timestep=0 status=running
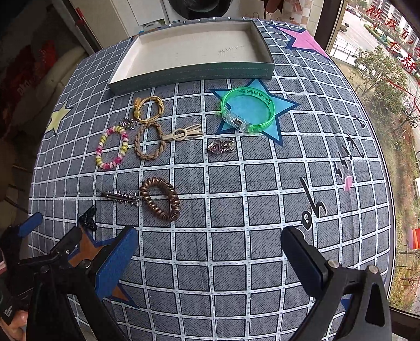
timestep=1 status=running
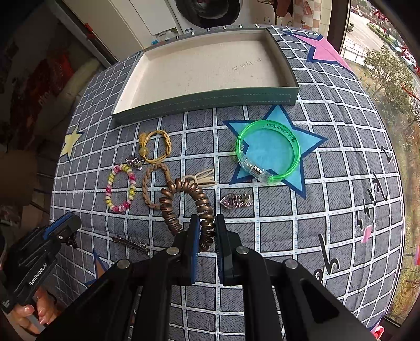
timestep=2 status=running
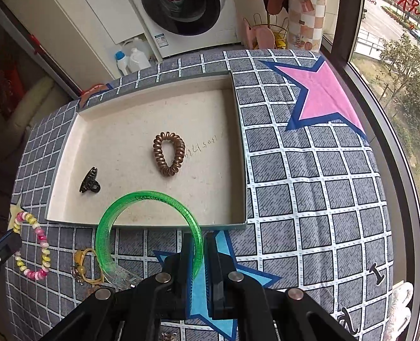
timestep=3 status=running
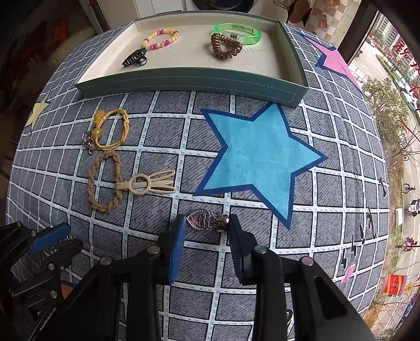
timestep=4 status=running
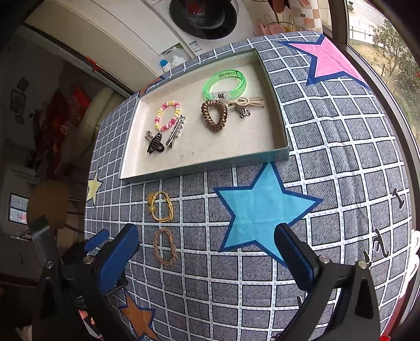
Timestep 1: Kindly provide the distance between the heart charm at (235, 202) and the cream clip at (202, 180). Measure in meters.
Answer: 0.047 m
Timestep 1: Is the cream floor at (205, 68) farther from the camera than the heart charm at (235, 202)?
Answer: Yes
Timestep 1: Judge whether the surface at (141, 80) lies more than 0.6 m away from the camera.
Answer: No
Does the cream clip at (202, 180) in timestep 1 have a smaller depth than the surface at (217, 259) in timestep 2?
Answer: No
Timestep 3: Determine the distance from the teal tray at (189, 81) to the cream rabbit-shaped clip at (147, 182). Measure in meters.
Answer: 0.109 m
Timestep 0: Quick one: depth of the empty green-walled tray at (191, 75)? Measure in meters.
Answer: 0.244 m
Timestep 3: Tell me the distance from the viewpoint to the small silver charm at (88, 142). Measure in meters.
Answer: 0.144 m
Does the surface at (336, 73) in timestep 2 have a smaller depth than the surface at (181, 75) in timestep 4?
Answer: No
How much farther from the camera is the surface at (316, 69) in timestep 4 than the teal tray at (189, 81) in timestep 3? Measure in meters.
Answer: 0.035 m
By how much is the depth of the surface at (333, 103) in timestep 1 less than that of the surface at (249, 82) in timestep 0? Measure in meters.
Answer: 0.077 m
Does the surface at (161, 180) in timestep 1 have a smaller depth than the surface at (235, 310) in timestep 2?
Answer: No
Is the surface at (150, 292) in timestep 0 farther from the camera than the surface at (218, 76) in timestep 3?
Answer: Yes
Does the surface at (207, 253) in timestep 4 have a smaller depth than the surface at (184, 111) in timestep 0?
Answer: Yes
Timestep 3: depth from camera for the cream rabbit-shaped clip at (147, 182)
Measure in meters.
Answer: 0.135 m
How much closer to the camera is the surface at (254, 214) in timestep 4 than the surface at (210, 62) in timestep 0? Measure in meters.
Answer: 0.080 m
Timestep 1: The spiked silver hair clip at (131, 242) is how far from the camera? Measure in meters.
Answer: 0.189 m
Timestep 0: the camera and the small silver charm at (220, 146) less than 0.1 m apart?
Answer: No
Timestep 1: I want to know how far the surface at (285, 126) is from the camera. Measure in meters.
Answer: 0.169 m
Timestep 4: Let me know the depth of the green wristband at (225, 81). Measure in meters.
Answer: 0.258 m
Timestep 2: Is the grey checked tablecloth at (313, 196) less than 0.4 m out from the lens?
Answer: Yes
